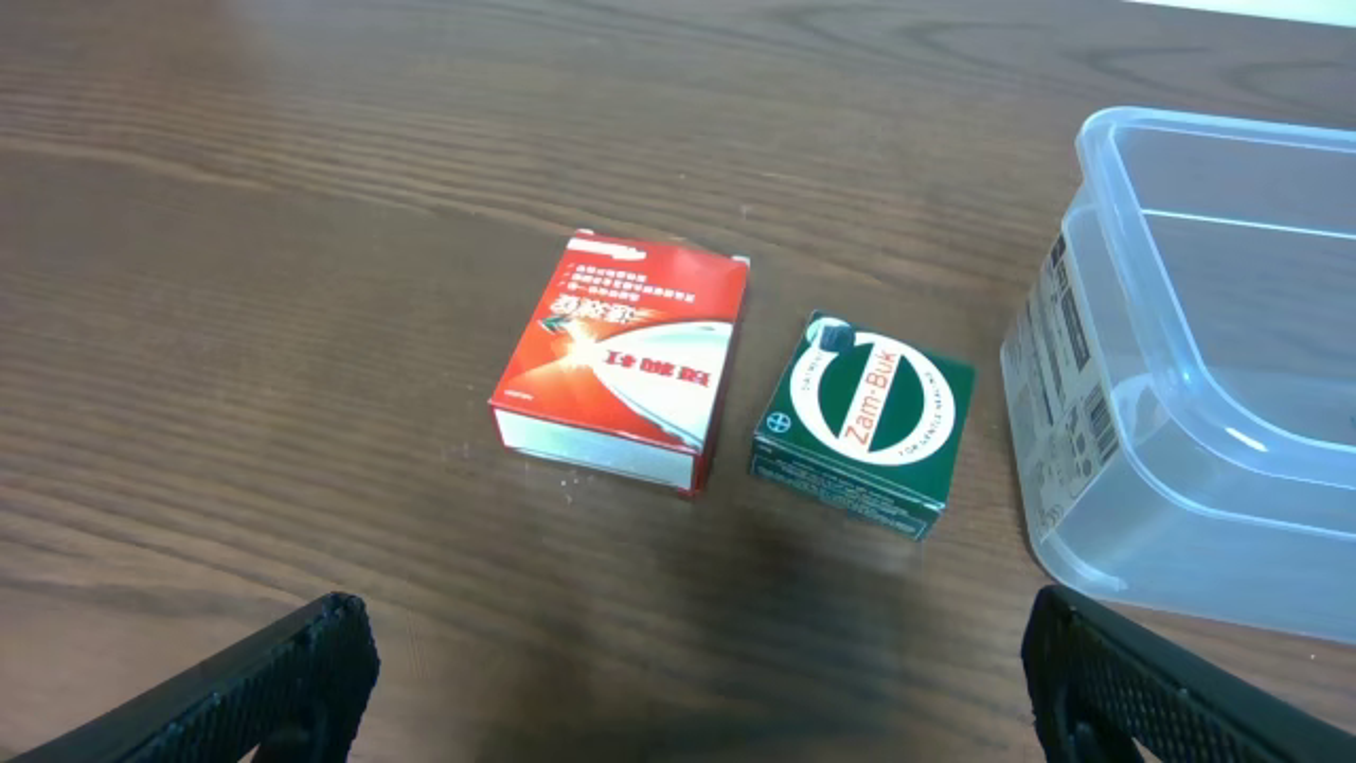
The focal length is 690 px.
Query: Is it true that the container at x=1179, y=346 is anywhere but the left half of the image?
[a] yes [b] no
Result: [a]
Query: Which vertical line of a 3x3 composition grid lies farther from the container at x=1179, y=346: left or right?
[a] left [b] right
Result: [a]
